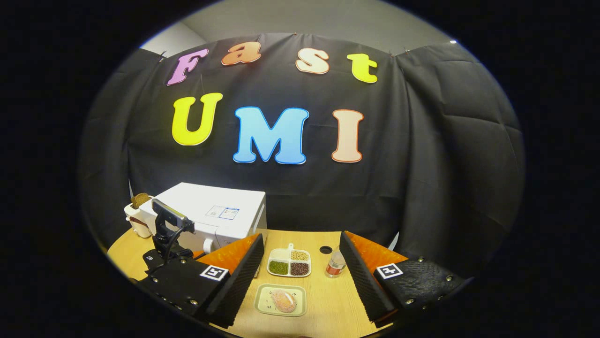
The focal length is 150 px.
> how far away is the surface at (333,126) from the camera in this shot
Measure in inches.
Roughly 26.1 in.
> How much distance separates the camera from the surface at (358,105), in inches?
I'd say 25.5 in.
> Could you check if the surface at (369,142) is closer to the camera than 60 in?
yes
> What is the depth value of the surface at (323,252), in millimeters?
Somewhere near 539 mm.
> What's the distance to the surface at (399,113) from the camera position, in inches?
Around 23.5 in.
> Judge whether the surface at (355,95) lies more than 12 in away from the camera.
yes
